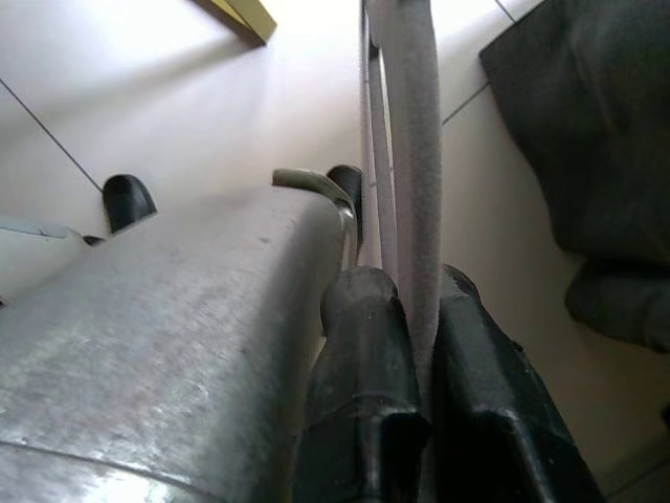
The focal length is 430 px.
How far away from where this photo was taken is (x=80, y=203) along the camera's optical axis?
62.4 centimetres

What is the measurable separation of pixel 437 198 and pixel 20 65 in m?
0.72

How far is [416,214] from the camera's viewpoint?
59mm

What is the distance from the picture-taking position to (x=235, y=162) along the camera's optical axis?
59.7 cm

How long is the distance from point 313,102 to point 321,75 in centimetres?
3.5

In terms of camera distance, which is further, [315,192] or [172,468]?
[315,192]

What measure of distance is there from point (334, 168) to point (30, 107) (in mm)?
431

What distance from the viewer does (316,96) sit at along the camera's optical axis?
571 millimetres

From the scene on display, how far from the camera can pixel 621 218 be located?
477mm

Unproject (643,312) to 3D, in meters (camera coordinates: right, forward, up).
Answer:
(0.342, 0.473, -0.076)

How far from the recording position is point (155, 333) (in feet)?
0.29

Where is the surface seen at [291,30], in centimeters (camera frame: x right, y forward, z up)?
(-5.7, 55.3, 27.7)

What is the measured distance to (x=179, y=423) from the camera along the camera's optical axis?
0.07m

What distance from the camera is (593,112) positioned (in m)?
0.45

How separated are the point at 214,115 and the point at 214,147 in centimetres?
4.2

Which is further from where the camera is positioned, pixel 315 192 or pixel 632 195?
pixel 632 195

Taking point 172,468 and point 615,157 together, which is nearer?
point 172,468
